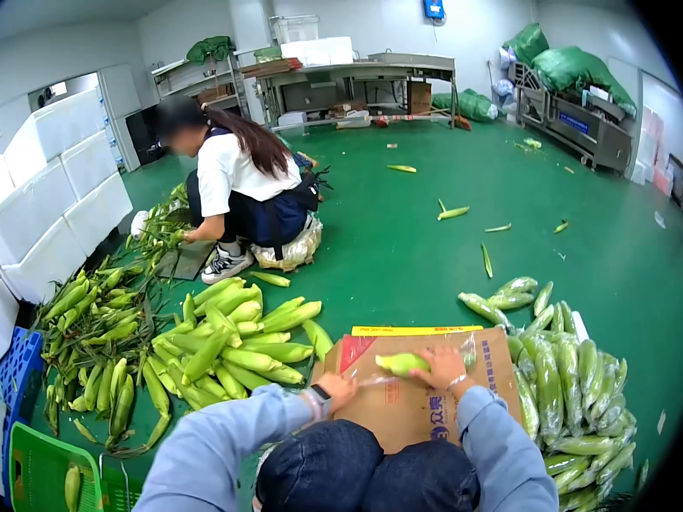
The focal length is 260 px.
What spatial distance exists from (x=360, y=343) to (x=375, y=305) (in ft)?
1.10

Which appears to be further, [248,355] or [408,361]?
[248,355]

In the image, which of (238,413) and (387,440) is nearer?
(238,413)

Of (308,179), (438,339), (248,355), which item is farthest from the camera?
(308,179)

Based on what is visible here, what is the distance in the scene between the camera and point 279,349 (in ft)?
2.43

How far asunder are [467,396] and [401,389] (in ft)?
0.57

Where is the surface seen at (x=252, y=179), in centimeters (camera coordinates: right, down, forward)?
(-31.5, -27.8, 88.1)

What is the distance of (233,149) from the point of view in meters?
0.80

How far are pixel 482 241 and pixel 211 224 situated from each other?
48.09 inches

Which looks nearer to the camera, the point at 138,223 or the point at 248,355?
the point at 248,355

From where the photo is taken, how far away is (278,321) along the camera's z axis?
0.81 metres

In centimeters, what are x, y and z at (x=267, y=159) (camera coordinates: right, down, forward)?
(-25.7, -34.4, 85.9)

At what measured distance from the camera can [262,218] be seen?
0.94 metres

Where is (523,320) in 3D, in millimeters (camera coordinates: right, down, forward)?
(707, 244, 812)

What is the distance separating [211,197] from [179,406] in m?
0.74

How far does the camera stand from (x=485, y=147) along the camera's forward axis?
2367mm

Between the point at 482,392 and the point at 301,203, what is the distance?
881mm

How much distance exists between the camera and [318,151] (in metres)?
2.28

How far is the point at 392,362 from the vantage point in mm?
532

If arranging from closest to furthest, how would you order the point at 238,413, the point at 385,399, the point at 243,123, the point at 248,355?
the point at 238,413 → the point at 385,399 → the point at 248,355 → the point at 243,123

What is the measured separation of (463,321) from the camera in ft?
2.77

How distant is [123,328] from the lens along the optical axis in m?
0.77

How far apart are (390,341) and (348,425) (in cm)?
34.5
